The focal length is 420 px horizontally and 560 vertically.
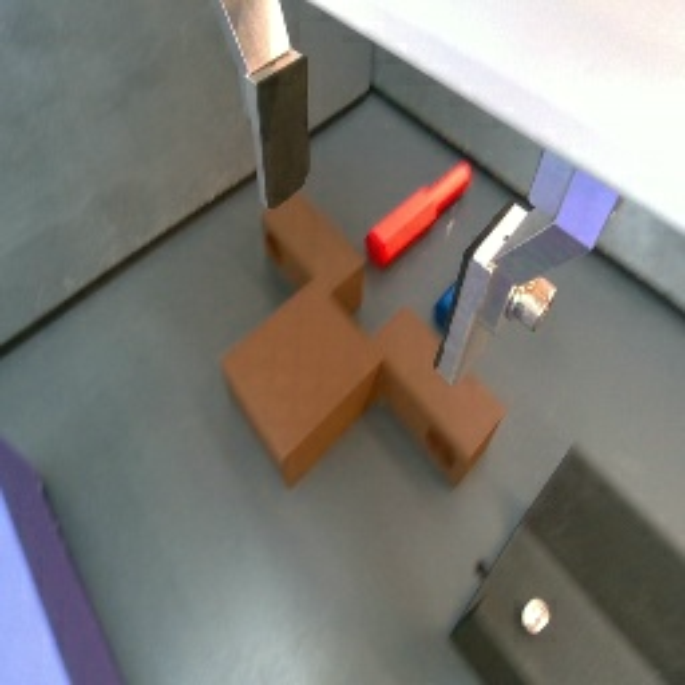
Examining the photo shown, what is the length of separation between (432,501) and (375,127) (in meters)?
0.265

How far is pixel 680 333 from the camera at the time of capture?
0.910 ft

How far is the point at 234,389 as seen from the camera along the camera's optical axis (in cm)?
22.7

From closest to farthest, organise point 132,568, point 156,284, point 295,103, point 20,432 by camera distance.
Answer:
point 295,103, point 132,568, point 20,432, point 156,284

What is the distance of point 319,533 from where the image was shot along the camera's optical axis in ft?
0.718

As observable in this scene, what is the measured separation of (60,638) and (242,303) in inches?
6.85

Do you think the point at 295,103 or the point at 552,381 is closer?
the point at 295,103

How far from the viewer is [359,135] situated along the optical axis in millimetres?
376

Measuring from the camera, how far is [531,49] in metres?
0.063

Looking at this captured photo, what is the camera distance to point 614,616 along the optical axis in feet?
0.631

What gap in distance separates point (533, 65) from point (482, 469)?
198 mm

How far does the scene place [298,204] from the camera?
0.943 ft

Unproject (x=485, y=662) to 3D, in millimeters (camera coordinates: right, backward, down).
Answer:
(62, -171, 98)

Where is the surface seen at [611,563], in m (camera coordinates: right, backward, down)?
(0.128, -0.192, 0.076)

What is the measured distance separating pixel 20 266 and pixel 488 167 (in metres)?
0.349

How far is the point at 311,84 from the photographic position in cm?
36.6

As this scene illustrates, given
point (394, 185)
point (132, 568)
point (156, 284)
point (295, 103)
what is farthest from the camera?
point (394, 185)

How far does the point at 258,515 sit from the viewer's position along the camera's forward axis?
223 millimetres

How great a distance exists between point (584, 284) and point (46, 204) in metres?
0.370

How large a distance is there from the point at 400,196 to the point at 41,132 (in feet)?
0.829

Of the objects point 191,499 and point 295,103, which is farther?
point 191,499

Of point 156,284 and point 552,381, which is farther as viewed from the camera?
point 156,284

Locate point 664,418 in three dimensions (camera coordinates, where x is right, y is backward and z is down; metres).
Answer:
(0.198, -0.249, 0.033)
